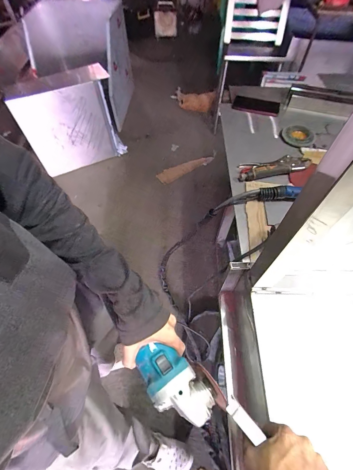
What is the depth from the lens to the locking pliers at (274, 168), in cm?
64.9
